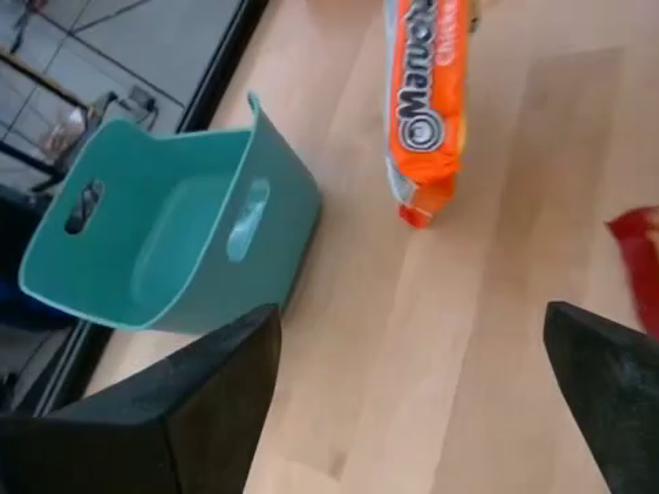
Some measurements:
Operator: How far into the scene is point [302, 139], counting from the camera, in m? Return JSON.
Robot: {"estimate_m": 0.343}
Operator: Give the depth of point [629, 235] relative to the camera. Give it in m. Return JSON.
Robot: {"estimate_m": 0.169}
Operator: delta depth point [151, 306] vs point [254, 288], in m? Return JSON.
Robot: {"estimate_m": 0.109}
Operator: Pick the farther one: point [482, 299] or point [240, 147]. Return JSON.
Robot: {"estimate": "point [240, 147]"}
